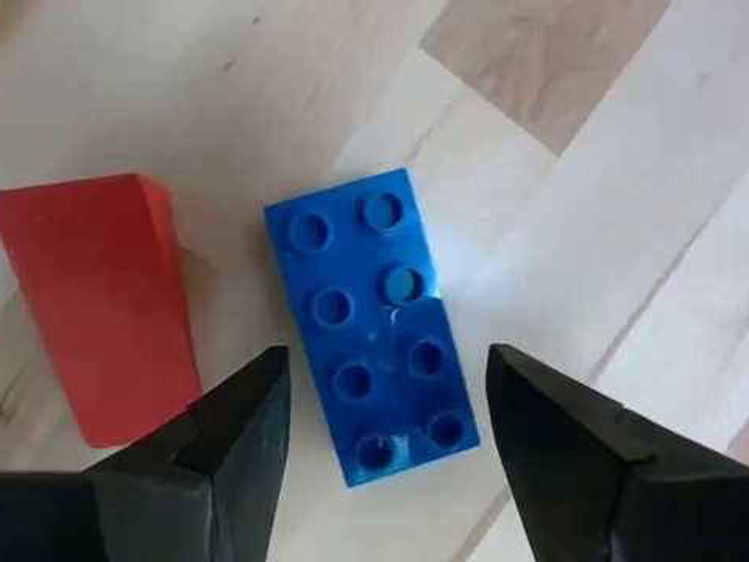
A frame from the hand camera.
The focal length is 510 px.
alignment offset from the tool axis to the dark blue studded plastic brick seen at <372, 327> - 0 cm left, then 1 cm up
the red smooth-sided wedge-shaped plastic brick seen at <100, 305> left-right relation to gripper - Left
